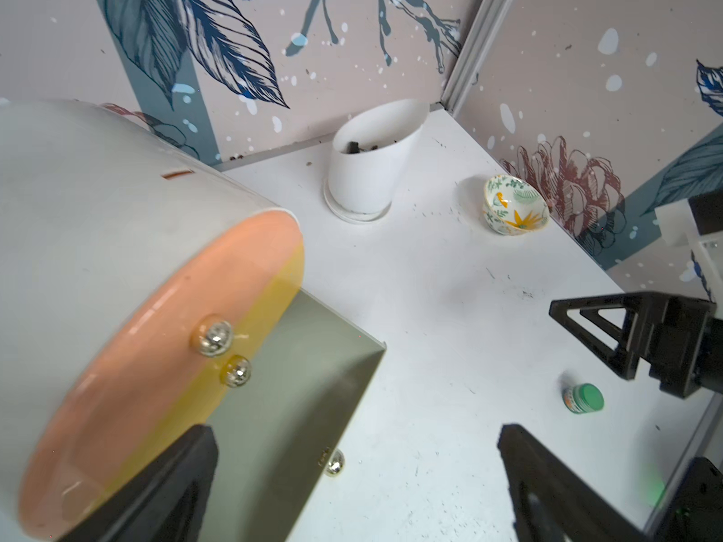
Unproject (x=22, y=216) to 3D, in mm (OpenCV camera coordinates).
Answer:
(-160, -24, 142)

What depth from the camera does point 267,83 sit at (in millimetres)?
504

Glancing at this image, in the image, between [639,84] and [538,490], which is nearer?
[538,490]

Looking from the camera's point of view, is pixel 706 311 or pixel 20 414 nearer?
pixel 20 414

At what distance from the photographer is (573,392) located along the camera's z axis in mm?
425

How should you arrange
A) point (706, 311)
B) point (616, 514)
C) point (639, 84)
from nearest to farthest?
point (616, 514) → point (706, 311) → point (639, 84)

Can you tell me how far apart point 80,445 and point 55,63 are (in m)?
0.43

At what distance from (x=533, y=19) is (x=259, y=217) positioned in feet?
2.27

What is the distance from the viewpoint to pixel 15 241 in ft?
0.45

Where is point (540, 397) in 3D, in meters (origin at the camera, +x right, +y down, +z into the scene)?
(0.250, 0.166, 0.432)

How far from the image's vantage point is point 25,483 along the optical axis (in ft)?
0.38

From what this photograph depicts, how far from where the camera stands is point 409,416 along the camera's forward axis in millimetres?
384

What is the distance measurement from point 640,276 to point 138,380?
31.43 inches

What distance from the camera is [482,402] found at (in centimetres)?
41.2

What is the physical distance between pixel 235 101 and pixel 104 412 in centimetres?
48.7

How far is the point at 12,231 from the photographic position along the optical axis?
138mm

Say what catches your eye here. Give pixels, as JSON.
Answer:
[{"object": "drawer", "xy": [293, 398]}]

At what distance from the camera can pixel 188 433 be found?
0.291 ft
